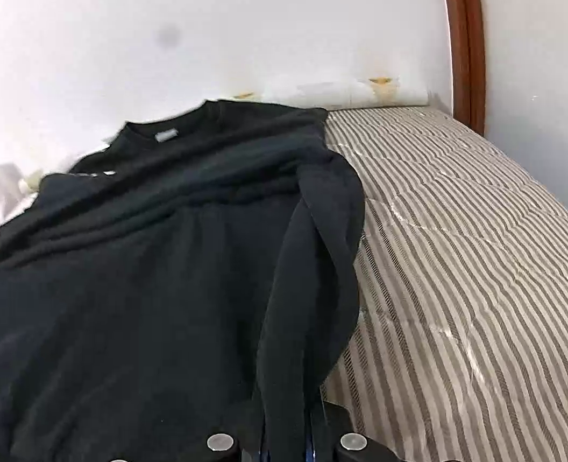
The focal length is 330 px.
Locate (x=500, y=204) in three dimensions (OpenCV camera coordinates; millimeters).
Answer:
(205, -34, 269)

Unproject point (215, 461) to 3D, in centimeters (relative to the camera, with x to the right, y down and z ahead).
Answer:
(-1.6, 5.1, 6.1)

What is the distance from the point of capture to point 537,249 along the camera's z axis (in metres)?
0.214

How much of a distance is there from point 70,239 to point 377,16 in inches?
25.40

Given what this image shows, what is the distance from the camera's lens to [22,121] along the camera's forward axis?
0.581 meters

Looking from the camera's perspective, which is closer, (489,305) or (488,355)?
(488,355)

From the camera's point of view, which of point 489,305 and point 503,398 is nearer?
point 503,398

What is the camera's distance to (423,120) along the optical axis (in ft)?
1.653

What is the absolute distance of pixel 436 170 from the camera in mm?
342

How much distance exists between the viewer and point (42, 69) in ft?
1.743

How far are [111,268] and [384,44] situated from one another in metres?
0.628

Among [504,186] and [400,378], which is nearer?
[400,378]

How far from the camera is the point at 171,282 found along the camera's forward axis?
0.224 meters

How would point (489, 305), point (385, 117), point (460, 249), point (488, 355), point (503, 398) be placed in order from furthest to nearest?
point (385, 117)
point (460, 249)
point (489, 305)
point (488, 355)
point (503, 398)

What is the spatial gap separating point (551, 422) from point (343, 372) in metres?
0.123

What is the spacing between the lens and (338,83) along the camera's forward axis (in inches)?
23.94

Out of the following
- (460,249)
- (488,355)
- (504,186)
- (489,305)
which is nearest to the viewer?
(488,355)

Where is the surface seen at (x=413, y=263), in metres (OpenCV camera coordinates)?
(0.093, 0.021, 0.225)

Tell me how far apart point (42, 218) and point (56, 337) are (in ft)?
0.644

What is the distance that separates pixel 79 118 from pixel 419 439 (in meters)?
0.789

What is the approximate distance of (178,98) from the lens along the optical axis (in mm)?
614

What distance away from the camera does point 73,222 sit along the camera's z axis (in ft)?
1.045

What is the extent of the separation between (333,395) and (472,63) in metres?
0.670
